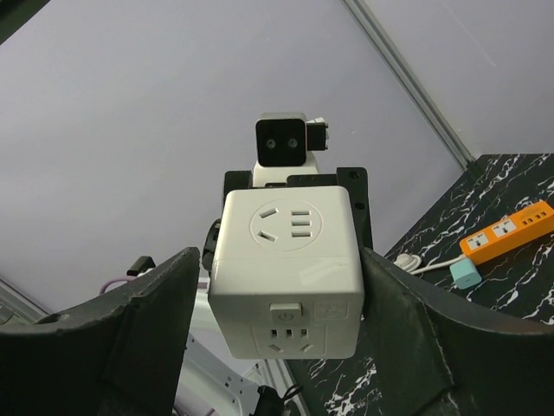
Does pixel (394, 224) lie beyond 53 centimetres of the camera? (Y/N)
Y.
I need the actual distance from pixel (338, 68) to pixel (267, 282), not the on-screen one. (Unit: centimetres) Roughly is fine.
81 centimetres.
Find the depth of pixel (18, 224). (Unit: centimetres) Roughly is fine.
74 centimetres.
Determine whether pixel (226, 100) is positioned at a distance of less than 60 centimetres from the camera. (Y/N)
N.
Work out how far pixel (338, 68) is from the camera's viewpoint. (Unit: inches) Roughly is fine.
33 inches.
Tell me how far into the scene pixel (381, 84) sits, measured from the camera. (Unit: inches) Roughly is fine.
34 inches.
